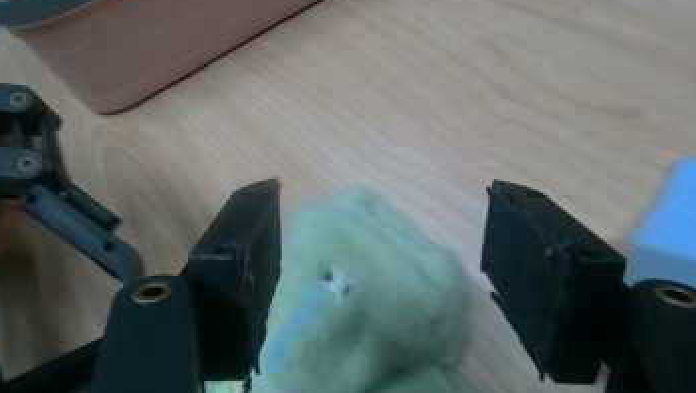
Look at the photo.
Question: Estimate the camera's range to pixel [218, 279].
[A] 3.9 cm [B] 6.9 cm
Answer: [B]

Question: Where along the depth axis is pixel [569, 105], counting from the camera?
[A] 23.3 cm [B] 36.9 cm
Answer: [A]

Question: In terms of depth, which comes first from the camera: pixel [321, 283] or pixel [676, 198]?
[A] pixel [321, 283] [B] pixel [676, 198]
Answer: [A]

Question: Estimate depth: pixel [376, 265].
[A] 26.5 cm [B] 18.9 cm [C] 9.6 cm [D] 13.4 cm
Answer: [D]

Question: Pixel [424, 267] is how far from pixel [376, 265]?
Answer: 1.5 cm

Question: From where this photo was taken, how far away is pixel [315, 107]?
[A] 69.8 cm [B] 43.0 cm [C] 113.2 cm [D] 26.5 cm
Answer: [D]

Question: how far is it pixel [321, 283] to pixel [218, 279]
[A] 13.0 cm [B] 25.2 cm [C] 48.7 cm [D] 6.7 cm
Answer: [D]

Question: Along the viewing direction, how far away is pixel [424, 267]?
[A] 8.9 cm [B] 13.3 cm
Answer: [B]

